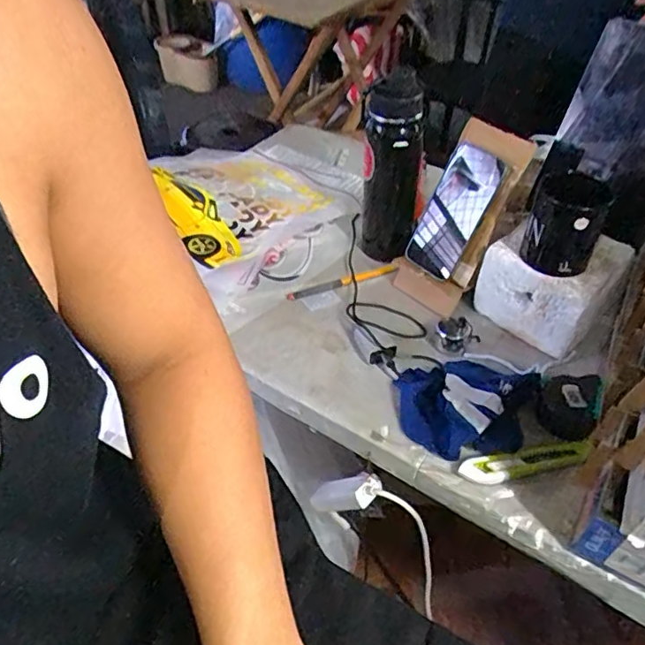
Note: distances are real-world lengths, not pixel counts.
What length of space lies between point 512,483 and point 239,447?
36.2cm

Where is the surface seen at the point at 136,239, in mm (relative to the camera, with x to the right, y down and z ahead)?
(-97, -44, 291)

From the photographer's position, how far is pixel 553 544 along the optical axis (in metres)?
0.547

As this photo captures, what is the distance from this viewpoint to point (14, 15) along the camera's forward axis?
0.203 m

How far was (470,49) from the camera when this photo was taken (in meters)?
2.558

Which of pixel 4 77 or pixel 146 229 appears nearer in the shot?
pixel 4 77

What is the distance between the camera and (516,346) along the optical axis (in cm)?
76.4

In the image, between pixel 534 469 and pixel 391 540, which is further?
pixel 391 540

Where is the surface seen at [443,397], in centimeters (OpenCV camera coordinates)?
(13.9, 8.5, 63.1)

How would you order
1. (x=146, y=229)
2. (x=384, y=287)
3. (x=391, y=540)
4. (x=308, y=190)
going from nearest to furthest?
1. (x=146, y=229)
2. (x=391, y=540)
3. (x=384, y=287)
4. (x=308, y=190)

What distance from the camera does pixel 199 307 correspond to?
0.351 m

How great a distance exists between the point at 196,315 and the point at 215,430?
7.3cm

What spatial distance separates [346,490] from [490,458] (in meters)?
0.183

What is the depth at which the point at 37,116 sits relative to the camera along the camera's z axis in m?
0.215

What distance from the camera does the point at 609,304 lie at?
2.662ft

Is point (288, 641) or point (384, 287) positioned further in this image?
point (384, 287)

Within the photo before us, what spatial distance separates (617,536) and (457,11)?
265.6cm

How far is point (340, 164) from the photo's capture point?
1109mm

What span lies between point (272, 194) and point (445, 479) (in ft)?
1.839

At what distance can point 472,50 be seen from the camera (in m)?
2.527

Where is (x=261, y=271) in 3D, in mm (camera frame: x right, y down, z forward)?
(-94, -79, 855)

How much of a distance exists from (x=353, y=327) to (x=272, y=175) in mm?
398

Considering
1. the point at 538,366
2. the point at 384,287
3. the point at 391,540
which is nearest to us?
the point at 538,366
